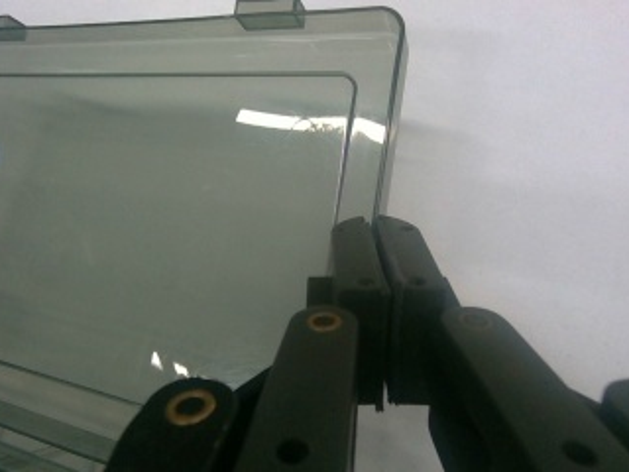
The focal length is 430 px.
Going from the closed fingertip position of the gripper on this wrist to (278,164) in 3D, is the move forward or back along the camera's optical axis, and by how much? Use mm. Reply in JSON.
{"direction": "forward", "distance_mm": 26}

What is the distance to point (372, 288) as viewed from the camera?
0.077 metres

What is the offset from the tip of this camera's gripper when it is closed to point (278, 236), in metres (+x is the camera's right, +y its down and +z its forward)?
(-0.025, -0.006, 0.023)

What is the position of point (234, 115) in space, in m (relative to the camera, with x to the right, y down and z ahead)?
(-0.027, -0.041, 0.148)

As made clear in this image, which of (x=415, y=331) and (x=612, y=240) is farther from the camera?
(x=612, y=240)

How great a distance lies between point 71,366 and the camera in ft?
0.543

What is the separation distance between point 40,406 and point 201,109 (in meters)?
0.129

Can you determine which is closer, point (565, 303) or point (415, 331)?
point (415, 331)

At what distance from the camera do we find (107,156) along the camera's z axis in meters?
0.167

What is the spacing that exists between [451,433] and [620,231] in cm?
9.7

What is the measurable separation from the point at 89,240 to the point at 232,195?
0.215 feet

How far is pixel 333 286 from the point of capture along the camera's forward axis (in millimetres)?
81

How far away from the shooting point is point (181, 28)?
0.520ft

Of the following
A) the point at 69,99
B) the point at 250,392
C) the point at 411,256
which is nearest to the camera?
the point at 250,392

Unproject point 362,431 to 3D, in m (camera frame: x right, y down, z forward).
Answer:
(0.016, 0.063, 0.136)

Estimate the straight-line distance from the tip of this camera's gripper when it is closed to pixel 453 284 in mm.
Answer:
42

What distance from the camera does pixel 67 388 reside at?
0.165 m

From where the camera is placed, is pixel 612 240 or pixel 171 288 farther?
pixel 171 288

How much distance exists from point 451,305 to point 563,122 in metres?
0.099

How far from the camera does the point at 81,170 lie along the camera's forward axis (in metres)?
0.170

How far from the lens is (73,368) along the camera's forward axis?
6.51 inches

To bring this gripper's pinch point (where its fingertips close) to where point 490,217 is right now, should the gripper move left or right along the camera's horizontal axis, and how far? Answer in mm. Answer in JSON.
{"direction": "right", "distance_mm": 45}

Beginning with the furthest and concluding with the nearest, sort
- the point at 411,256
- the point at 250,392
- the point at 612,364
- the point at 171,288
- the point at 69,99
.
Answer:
the point at 69,99 → the point at 171,288 → the point at 612,364 → the point at 411,256 → the point at 250,392

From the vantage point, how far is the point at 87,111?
171 millimetres

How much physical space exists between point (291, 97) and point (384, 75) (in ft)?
0.101

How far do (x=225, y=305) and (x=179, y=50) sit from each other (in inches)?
3.82

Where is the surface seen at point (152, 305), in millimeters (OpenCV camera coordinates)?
(-58, 25, 155)
